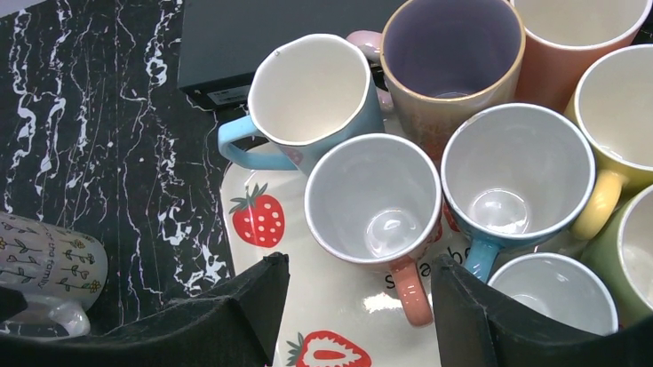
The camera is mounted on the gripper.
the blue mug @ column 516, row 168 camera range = 10.6 in
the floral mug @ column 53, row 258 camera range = 12.4 in
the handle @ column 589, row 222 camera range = 8.3 in
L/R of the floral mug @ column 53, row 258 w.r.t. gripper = left
